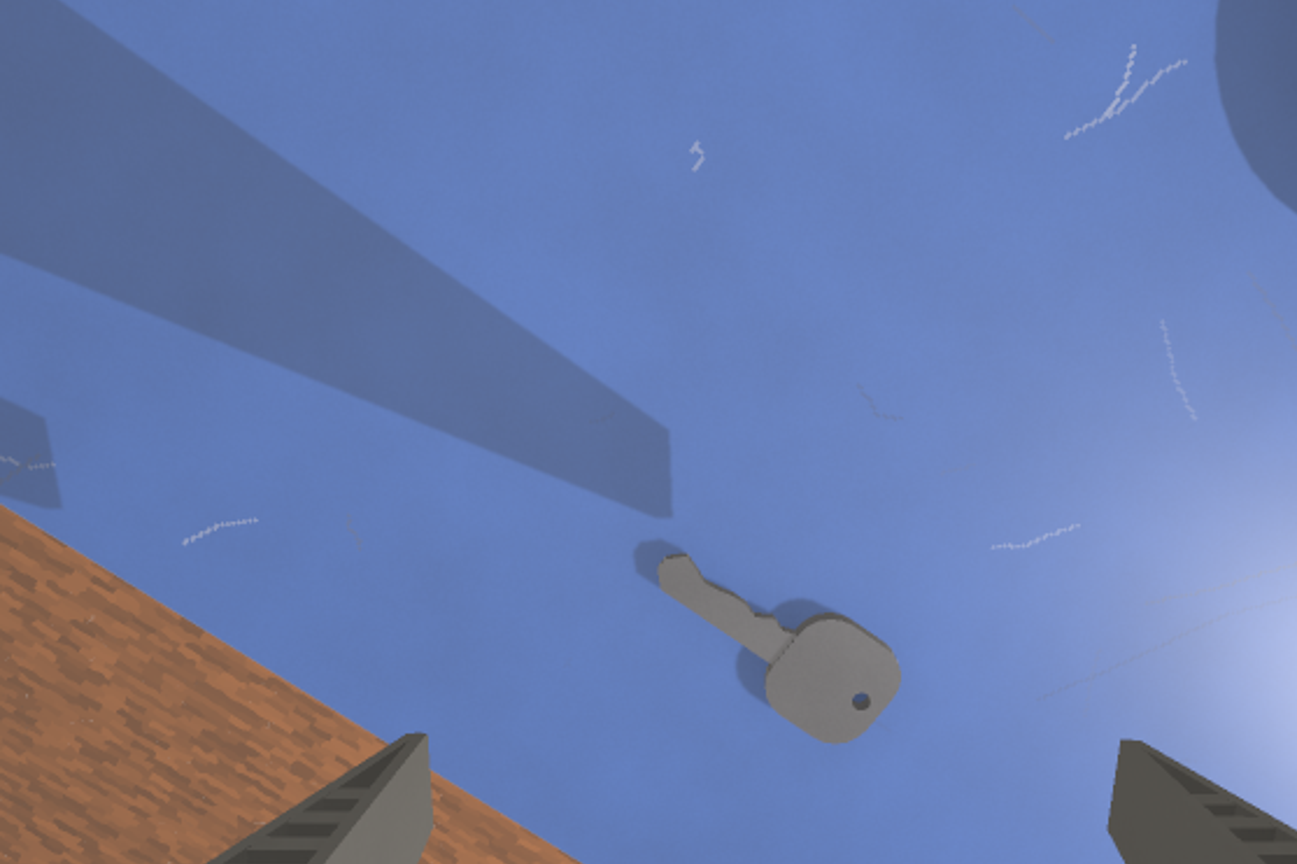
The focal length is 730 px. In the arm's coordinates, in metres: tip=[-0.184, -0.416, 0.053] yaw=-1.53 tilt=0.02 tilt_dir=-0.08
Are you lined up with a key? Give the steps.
Key: pixel (797, 657)
Spot straight below the gripper: (764, 655)
Gap right in the image ≈ 0.006 m
Gap up in the image ≈ 0.002 m
Image right, in the arm's axes = (cos(yaw), sin(yaw)) = (cos(-1.53), sin(-1.53)) = (0.041, -0.999)
Image up, in the arm's axes = (-sin(yaw), cos(yaw)) = (0.999, 0.041)
Move = gap right * image right + gap up * image up = 0.006 * (0.041, -0.999) + 0.002 * (0.999, 0.041) = (0.002, -0.006) m
Target = tip + move = (-0.184, -0.416) + (0.002, -0.006) = (-0.182, -0.422) m
Length of the move = sqrt(0.002^2 + (-0.006)^2) = 0.006 m
Lined up (within 0.02 m)? 0.006 < 0.02, so yes
